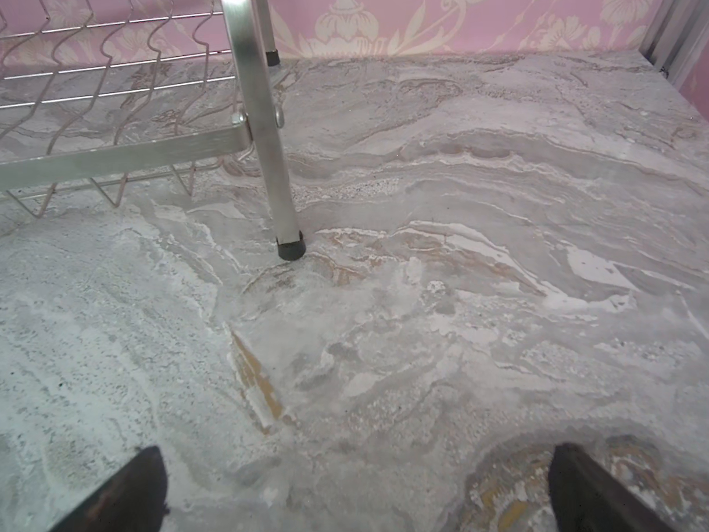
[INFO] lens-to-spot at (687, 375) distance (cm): 18.0
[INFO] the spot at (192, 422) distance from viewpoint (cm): 17.5
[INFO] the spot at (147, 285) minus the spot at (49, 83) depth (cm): -12.5
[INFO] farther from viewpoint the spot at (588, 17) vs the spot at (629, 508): spot at (588, 17)
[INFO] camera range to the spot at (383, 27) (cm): 38.4
